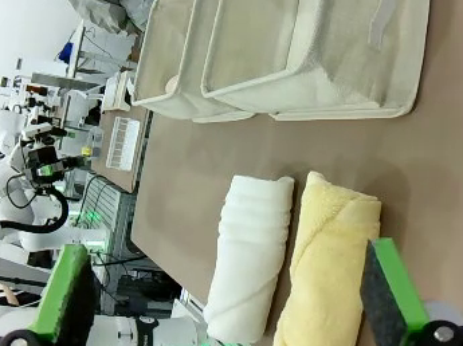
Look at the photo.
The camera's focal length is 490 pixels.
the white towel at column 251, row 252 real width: 0.082 meters
